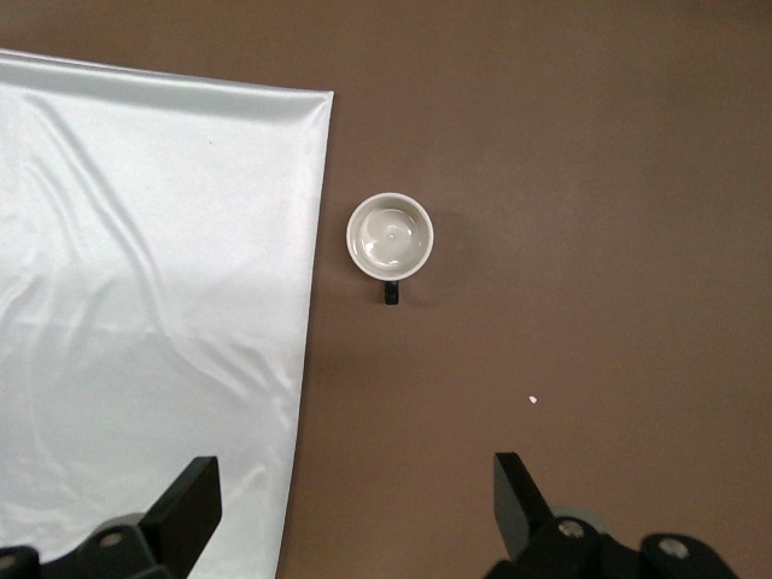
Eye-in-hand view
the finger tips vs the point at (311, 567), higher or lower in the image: higher
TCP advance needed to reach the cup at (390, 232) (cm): 44.1
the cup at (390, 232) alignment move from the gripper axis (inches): right: 0.7, up: 3.3
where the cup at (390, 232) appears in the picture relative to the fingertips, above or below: above
